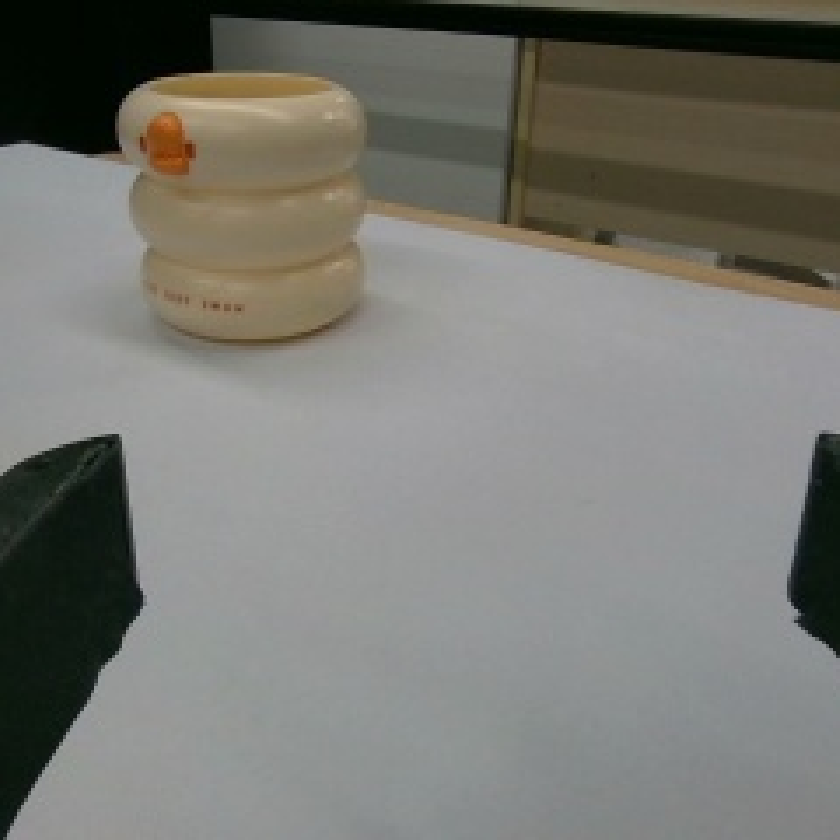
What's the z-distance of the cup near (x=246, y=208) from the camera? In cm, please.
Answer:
29.6 cm
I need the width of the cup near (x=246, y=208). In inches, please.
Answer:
3.8 in
